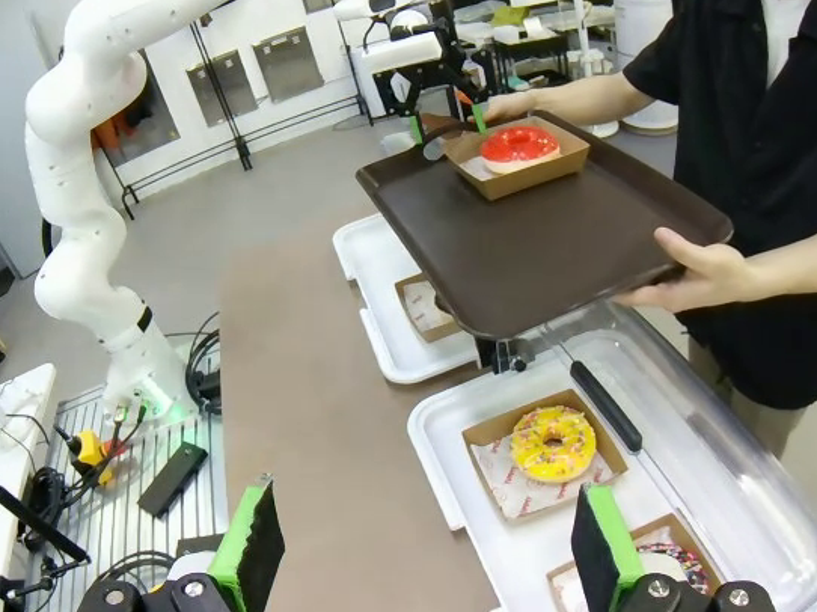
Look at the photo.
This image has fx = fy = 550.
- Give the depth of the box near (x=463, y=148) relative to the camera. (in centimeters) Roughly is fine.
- 64 cm
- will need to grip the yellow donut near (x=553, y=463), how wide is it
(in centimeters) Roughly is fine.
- 9 cm
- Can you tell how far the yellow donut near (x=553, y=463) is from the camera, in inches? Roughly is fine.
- 22 in
